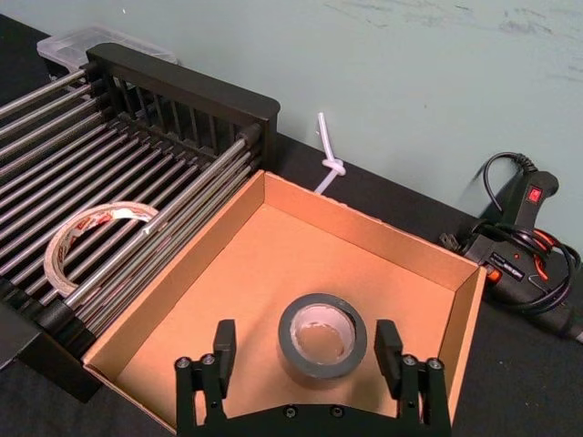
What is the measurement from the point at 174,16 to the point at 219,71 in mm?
78

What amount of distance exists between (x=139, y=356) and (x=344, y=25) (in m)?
0.312

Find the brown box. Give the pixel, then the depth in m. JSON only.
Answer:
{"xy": [273, 264], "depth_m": 0.302}

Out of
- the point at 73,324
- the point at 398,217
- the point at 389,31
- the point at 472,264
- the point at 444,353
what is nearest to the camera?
the point at 73,324

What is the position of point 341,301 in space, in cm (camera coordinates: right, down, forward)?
(3.3, 5.5, 25.4)

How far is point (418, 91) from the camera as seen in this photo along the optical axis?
0.313m

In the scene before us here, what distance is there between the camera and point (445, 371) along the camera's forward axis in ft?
0.753

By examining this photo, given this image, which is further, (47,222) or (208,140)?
(208,140)

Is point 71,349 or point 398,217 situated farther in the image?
point 398,217

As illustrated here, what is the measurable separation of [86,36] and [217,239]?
14.52 inches

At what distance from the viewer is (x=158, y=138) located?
1.256 ft

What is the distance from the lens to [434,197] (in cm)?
37.1

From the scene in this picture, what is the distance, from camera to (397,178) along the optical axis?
38.3 centimetres

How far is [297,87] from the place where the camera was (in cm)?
37.9

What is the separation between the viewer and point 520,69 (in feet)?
0.866

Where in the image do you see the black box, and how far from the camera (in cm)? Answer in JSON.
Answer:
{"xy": [182, 86], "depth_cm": 31.6}

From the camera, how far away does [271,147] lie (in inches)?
12.60

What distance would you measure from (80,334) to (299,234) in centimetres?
18.4

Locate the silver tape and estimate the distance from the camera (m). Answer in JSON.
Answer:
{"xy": [286, 337], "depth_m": 0.235}

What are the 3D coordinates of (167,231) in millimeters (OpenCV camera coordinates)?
(-85, 5, 241)
